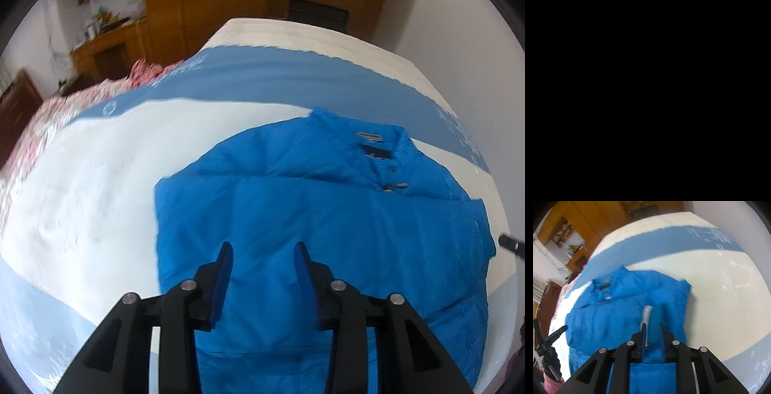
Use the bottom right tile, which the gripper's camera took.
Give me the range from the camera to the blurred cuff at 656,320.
16.8 cm
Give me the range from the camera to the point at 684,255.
26.7 cm
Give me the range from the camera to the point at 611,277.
30.7 cm
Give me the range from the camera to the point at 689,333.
17.6 cm
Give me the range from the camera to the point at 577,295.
37.6 cm
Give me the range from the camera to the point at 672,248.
29.5 cm
